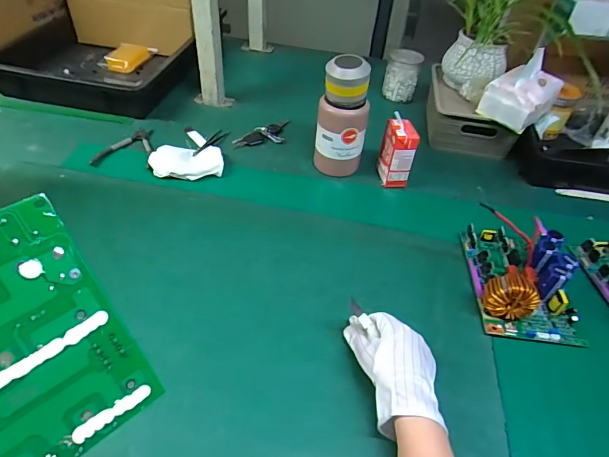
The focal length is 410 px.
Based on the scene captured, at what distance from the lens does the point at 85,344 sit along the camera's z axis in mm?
235

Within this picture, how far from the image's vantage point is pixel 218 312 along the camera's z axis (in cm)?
54.5

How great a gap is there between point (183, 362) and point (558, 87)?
0.79 meters

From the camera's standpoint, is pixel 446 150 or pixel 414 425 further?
pixel 446 150

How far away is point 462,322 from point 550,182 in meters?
0.40

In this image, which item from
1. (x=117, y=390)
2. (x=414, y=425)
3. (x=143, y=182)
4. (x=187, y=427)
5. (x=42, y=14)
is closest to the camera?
(x=117, y=390)

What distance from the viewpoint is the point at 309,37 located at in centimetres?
123.9

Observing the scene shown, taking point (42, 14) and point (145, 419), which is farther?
point (42, 14)

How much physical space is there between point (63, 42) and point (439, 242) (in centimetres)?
106.4

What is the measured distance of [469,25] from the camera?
81.8 cm

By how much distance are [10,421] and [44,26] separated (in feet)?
3.60

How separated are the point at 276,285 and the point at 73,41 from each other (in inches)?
37.56

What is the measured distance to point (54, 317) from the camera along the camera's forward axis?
0.23 m

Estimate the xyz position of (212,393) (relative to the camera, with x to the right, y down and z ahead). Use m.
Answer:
(-0.104, 0.186, 0.465)

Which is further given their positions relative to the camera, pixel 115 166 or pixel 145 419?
pixel 115 166

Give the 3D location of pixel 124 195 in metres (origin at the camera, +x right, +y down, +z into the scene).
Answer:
(-0.300, -0.055, 0.688)

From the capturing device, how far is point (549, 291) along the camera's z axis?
0.57m

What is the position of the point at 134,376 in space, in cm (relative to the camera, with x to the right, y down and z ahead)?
(-10.2, 8.9, 24.8)

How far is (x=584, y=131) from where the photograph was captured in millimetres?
883

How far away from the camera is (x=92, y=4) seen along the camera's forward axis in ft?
3.39

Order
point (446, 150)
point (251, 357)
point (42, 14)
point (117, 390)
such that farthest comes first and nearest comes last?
1. point (42, 14)
2. point (446, 150)
3. point (251, 357)
4. point (117, 390)

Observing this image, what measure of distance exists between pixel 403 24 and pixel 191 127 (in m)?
1.70

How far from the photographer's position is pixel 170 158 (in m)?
0.75
